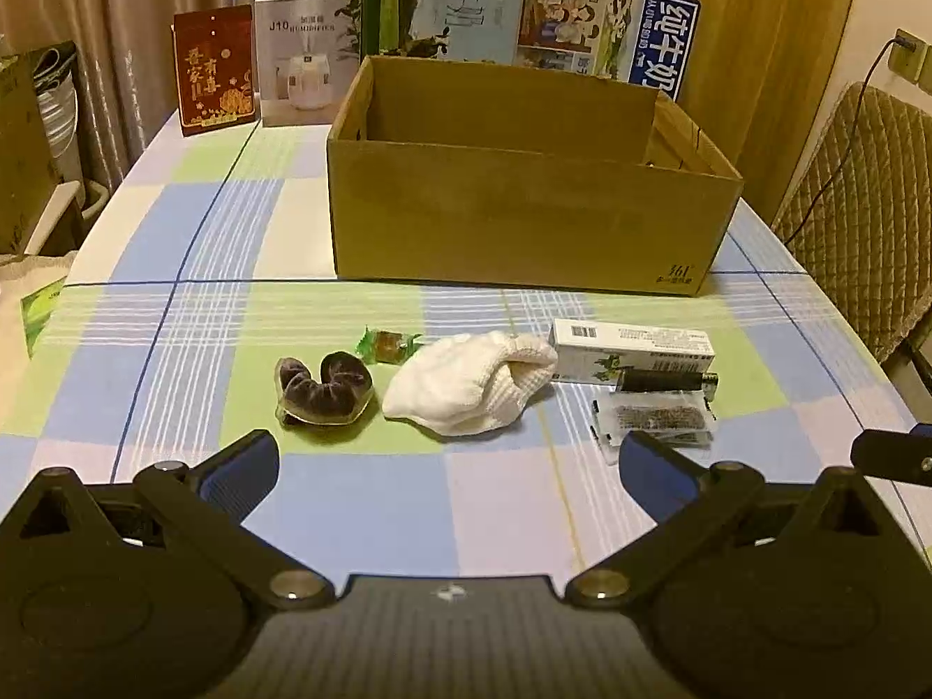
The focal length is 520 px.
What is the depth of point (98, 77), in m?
1.22
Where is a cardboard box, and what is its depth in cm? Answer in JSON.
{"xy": [461, 172], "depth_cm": 36.8}
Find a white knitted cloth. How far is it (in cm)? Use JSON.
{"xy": [465, 383], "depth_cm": 30.4}
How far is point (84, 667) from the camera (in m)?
0.04
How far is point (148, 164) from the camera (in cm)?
55.9
